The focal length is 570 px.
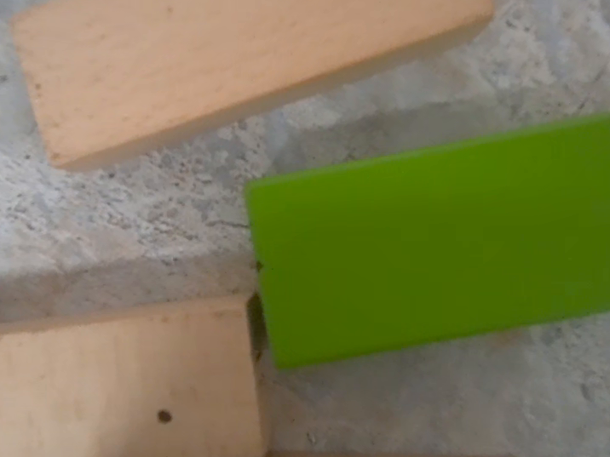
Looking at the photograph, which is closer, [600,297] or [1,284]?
[600,297]

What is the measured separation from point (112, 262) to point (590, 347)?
0.091m

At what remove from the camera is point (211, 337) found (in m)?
0.098

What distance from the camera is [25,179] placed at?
0.110 m

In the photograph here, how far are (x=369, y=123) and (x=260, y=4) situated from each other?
0.094 ft

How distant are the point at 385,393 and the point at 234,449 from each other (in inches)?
1.17

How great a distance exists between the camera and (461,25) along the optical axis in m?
0.092

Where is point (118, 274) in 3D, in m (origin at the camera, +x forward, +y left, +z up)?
(0.111, 0.035, -0.008)

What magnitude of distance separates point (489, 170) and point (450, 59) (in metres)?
0.025

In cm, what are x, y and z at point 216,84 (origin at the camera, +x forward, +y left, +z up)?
(9.5, 1.5, 2.2)

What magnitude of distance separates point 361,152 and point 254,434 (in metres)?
0.050

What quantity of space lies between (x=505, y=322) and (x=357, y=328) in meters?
0.024

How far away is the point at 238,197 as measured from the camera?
0.358 ft

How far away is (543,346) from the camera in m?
0.107

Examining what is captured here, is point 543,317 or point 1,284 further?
point 1,284

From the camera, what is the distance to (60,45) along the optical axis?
0.310 ft

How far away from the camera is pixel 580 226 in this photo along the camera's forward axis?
9.1 centimetres

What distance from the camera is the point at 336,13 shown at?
9.3 centimetres

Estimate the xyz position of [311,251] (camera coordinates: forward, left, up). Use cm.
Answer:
(9.4, -0.1, -0.4)

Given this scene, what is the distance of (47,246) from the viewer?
11.1 centimetres
